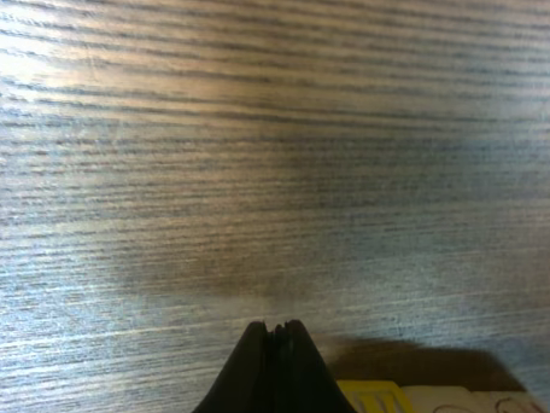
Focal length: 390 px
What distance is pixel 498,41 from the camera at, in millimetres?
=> It's 97mm away.
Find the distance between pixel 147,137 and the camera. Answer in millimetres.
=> Roughly 88mm.
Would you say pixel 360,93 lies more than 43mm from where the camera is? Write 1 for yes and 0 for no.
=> 1
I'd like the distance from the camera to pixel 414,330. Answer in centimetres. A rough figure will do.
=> About 12cm.
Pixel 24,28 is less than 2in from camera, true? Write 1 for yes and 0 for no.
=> 0
